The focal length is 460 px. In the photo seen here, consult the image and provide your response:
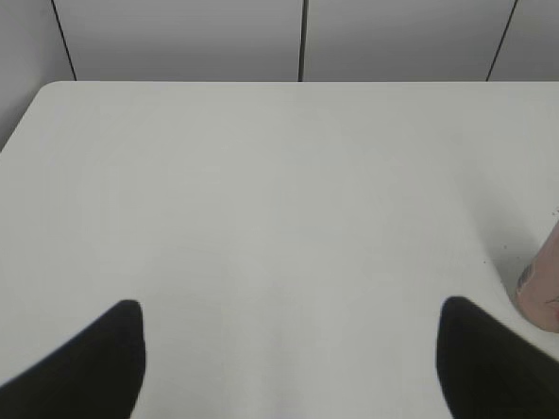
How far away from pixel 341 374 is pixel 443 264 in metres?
0.16

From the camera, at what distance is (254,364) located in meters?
0.38

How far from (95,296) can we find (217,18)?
18.56 inches

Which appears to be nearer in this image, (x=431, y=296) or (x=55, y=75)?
(x=431, y=296)

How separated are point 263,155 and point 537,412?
1.685 ft

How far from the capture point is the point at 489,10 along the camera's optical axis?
72.7cm

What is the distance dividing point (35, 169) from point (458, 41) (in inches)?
25.79

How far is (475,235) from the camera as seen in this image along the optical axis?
493mm

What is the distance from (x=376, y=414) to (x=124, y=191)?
344 mm

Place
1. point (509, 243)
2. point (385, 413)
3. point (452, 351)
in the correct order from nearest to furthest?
point (452, 351), point (385, 413), point (509, 243)

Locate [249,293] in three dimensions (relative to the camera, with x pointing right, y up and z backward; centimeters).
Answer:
(-2.7, -7.8, -43.1)

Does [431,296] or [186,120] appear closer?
[431,296]

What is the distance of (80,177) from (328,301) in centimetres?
31.6

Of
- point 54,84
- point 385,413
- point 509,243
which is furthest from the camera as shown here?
point 54,84

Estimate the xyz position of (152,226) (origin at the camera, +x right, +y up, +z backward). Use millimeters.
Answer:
(-132, -18, -485)

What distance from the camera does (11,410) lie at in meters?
0.07

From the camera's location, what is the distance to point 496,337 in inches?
3.76

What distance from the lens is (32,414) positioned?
0.242 ft

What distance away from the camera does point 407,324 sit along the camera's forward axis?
0.41 meters

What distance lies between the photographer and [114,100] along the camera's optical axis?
65.2 centimetres

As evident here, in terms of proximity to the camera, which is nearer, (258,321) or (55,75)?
(258,321)

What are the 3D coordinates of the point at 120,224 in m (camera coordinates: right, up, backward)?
(-0.165, -0.015, -0.486)

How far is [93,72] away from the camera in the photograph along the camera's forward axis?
0.75 m
